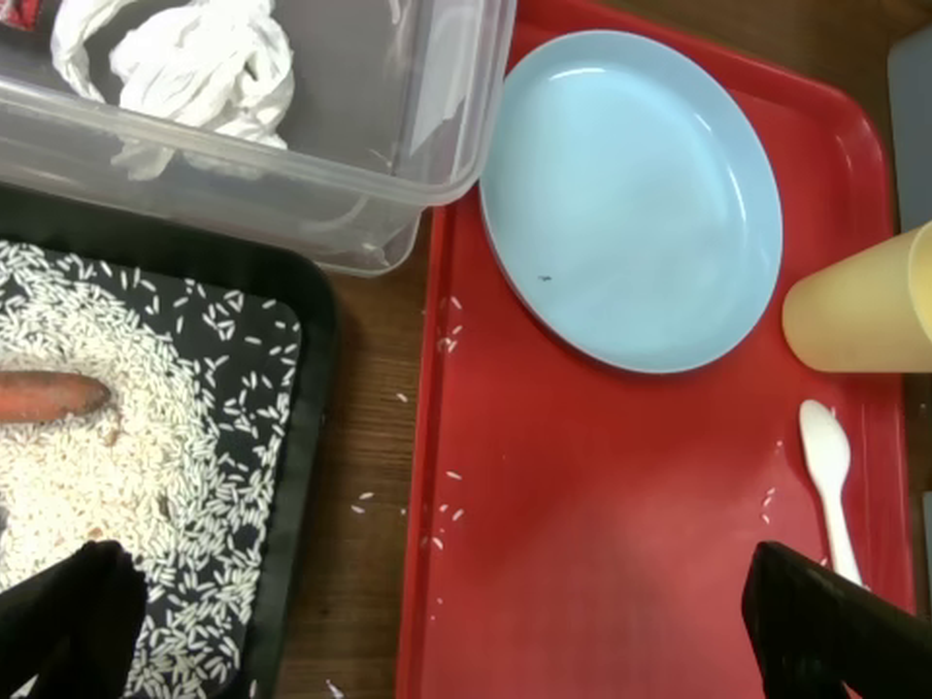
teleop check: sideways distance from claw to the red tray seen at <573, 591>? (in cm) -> Right: 6 centimeters
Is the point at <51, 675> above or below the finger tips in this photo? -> Below
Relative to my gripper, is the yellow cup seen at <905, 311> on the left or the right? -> Right
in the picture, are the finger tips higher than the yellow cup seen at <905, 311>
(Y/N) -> N
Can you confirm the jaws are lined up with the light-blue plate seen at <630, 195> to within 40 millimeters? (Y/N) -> N
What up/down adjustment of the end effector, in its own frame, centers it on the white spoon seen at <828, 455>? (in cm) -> Down: 14 centimeters
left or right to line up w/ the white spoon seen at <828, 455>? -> Right
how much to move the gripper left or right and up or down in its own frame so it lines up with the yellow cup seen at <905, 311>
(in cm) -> Right: 21 centimeters, down: 4 centimeters
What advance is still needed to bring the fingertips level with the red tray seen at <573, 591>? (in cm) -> Around 15 centimeters
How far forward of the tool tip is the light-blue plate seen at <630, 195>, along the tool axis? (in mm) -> Around 276 millimeters
